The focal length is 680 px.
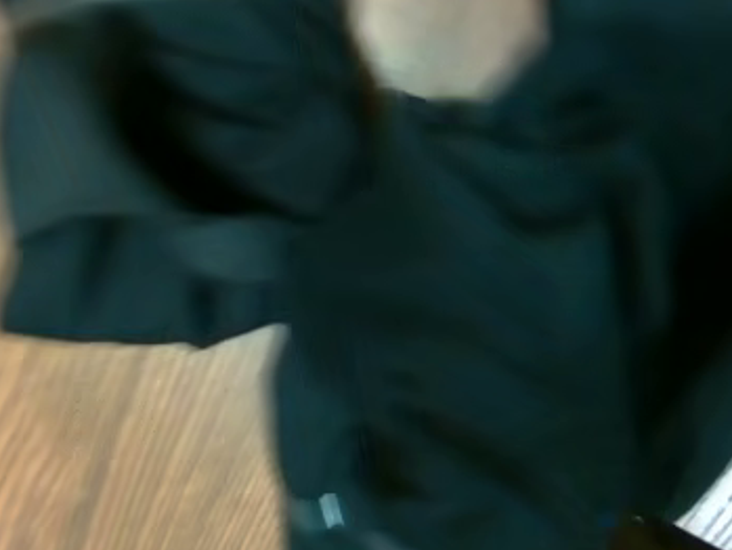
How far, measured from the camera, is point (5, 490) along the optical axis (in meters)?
0.280

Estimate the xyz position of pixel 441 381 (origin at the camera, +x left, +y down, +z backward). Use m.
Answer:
(-0.026, 0.038, -0.248)

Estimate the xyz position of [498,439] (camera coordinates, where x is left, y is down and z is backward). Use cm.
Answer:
(-4.6, 5.9, -24.9)

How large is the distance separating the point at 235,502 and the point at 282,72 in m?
0.166

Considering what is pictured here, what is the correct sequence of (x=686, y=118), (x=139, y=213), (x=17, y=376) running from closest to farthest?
(x=686, y=118)
(x=139, y=213)
(x=17, y=376)

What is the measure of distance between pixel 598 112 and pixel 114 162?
0.166 meters

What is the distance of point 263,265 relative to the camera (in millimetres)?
245

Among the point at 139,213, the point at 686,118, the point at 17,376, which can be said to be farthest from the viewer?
the point at 17,376

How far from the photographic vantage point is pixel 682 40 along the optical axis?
0.217m

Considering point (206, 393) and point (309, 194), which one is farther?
point (206, 393)

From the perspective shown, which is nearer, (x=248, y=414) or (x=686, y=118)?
(x=686, y=118)

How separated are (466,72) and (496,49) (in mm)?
11

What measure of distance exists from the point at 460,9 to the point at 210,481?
0.196 metres

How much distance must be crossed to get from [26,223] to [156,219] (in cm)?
5.6

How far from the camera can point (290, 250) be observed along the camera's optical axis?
24.4 cm

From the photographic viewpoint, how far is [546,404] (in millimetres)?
244

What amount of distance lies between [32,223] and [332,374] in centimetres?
13.0

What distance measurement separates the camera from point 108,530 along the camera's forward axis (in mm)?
278

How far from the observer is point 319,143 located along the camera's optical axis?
9.25 inches

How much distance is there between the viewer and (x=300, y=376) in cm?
25.3

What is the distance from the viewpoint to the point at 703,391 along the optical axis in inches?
9.33

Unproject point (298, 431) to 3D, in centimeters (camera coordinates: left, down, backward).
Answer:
(2.6, 6.0, -25.7)

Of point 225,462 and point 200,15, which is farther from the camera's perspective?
point 225,462
